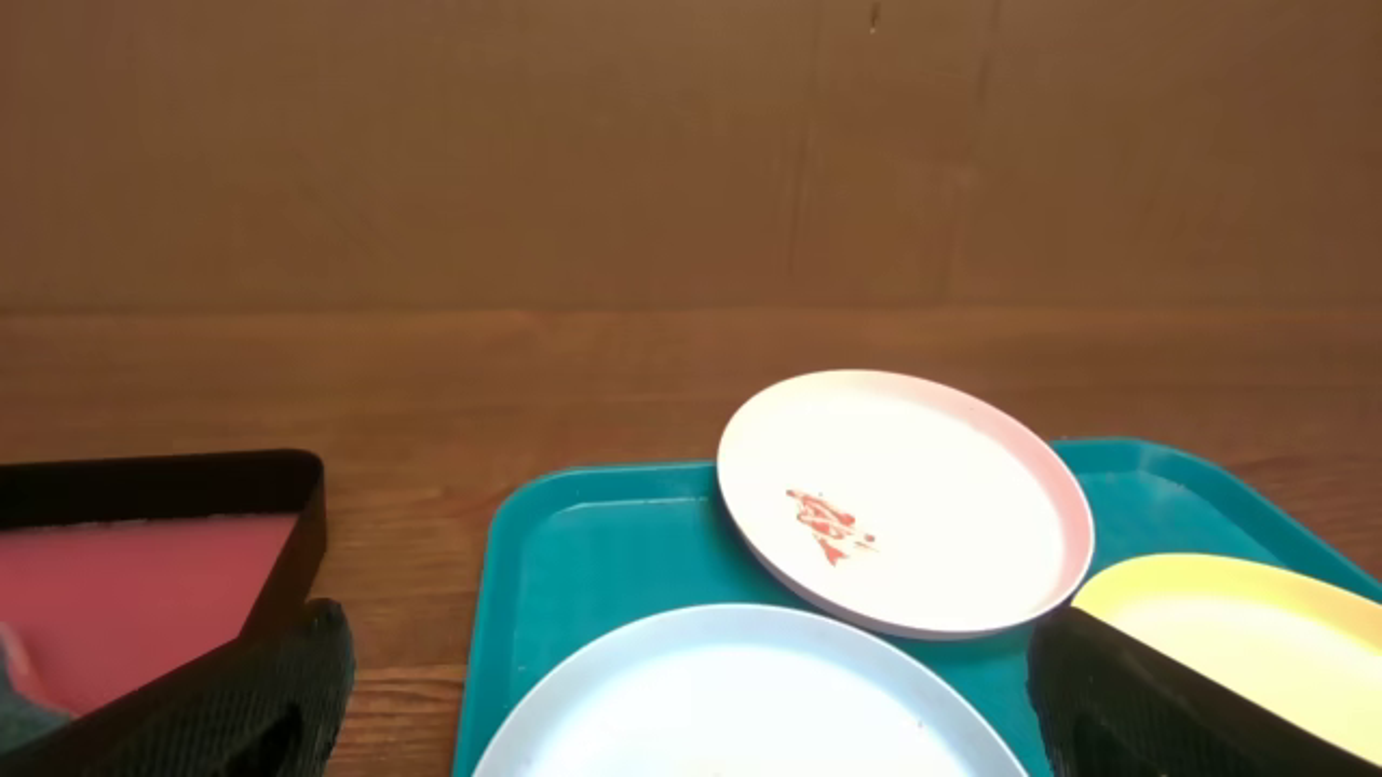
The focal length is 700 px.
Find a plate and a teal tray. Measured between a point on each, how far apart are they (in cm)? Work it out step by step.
Plate: pixel (910, 508), depth ≈ 37.2 cm
Teal tray: pixel (616, 547), depth ≈ 34.9 cm
Difference in the image plane ≈ 15.4 cm
Depth difference = 37.2 − 34.9 = 2.3 cm
Total distance = √(difference in the image plane² + depth difference²) = √(15.4² + 2.3²) = 15.6 cm
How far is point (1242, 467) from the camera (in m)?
0.434
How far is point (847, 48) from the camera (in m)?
0.541
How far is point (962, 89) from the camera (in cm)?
56.4
